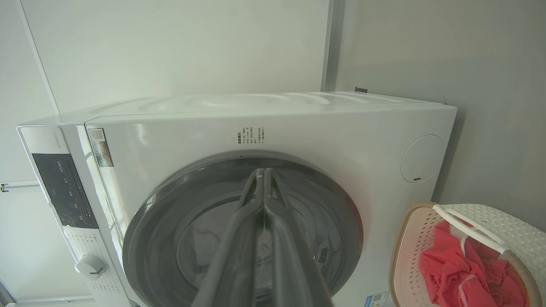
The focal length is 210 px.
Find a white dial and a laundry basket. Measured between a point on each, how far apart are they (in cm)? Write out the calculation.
White dial: pixel (90, 267), depth ≈ 43.5 cm
Laundry basket: pixel (505, 240), depth ≈ 27.8 cm
Gap across the image ≈ 73.0 cm
Depth gap = 43.5 - 27.8 = 15.7 cm
Total distance = sqrt(gap across the image^2 + depth gap^2) = sqrt(73.0^2 + 15.7^2) = 74.7 cm
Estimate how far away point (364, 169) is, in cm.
43.7
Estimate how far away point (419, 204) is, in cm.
40.4
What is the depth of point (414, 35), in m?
0.536
